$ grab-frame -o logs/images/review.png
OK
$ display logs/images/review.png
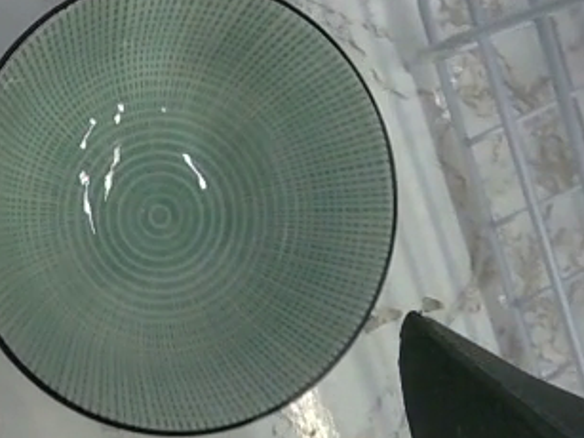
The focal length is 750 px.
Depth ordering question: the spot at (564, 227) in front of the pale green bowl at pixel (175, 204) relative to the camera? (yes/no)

no

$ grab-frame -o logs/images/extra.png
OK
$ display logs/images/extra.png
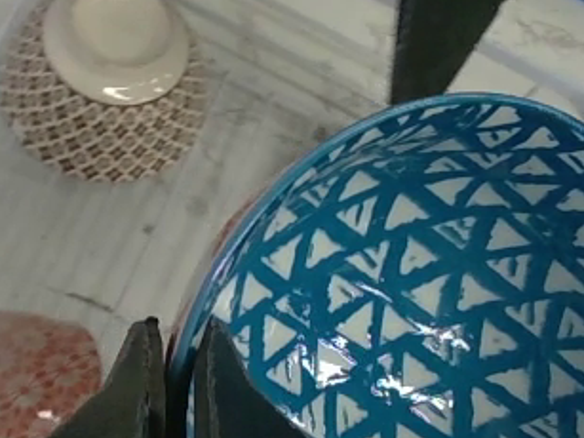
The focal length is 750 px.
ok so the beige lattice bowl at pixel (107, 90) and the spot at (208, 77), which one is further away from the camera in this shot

the spot at (208, 77)

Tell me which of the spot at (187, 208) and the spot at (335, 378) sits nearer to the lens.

the spot at (335, 378)

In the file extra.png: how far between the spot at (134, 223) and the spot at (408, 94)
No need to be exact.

24 centimeters

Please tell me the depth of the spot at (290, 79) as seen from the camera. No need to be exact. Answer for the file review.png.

21 centimeters

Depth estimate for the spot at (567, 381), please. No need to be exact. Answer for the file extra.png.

18 centimeters

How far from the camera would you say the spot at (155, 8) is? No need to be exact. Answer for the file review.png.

18 centimeters

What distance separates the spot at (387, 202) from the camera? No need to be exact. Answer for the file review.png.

20 centimeters

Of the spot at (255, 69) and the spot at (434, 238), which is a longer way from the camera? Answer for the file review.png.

the spot at (434, 238)

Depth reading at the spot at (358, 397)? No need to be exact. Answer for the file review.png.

27 centimeters

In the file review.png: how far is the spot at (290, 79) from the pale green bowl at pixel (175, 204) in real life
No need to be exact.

5 centimeters

